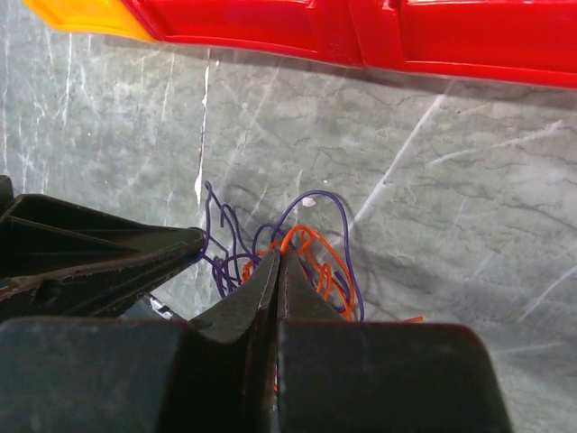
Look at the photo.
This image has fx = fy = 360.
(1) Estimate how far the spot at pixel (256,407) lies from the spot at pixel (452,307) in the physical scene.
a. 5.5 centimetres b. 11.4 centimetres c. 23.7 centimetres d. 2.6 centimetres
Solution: b. 11.4 centimetres
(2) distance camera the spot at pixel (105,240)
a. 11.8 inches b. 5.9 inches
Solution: b. 5.9 inches
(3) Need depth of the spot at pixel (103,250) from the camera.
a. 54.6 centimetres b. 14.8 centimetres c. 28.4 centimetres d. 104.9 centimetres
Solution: b. 14.8 centimetres
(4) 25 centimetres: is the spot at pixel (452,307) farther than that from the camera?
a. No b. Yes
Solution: a. No
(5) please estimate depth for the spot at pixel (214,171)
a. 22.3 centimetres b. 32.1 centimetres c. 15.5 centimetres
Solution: a. 22.3 centimetres
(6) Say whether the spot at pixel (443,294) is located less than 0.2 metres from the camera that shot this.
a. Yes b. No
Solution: a. Yes
